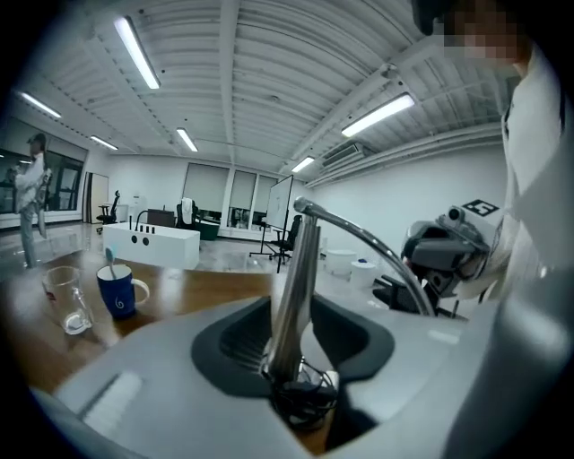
<question>i need the depth for the spot at pixel 244,190
Reply in plain English.</question>
<answer>Its depth is about 4.24 m.</answer>
<question>i need the depth for the spot at pixel 363,213
Reply in plain English.</question>
<answer>Its depth is about 2.84 m.</answer>
<question>i need the depth for the spot at pixel 355,244
Reply in plain English.</question>
<answer>Its depth is about 2.94 m.</answer>
